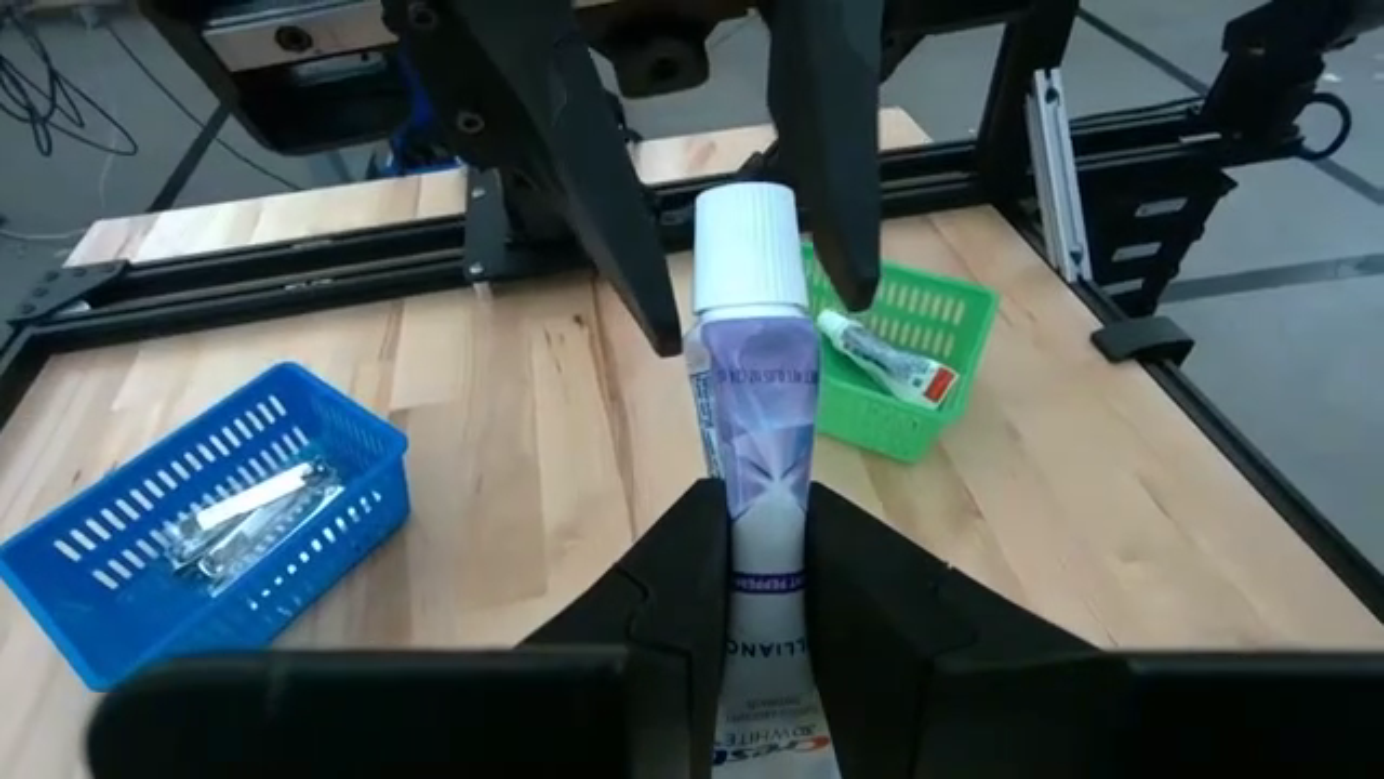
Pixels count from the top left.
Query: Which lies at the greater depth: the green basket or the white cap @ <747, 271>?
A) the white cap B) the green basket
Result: B)
